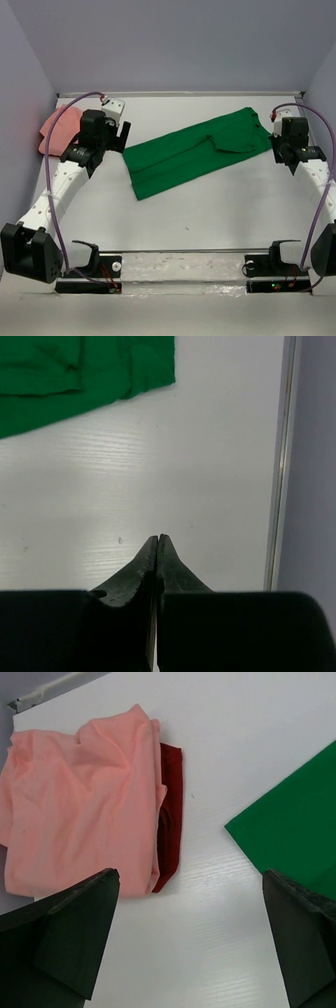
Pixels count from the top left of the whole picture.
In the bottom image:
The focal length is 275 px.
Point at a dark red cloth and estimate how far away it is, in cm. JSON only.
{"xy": [170, 812], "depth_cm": 36.6}
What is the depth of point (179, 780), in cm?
37.5
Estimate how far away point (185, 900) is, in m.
0.358
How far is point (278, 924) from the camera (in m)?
0.123
